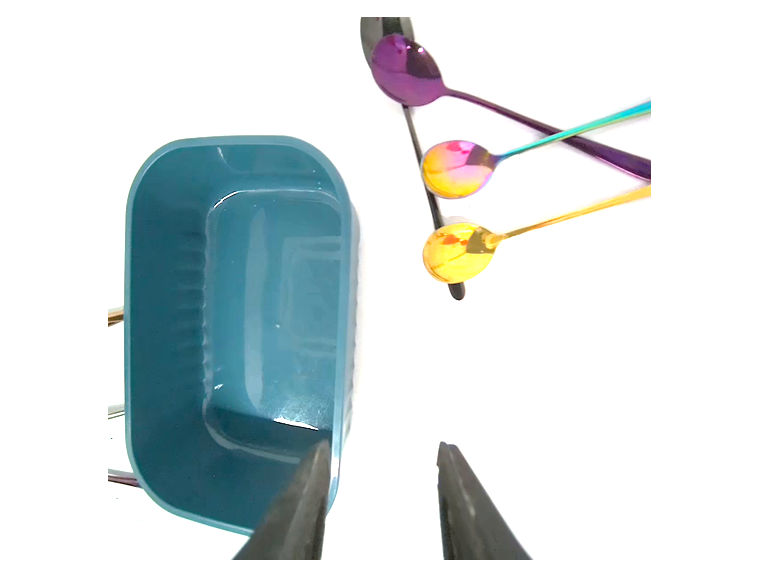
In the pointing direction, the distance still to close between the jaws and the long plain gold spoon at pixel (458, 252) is 13.4 centimeters.
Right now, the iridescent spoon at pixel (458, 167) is 18.0 centimeters from the gripper tips.
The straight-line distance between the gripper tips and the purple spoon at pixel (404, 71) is 22.6 centimeters.
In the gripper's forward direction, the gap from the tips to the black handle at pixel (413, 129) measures 19.5 centimeters.
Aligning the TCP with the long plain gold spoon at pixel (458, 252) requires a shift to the right.
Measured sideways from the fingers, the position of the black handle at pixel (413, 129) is 2.2 centimeters to the right.
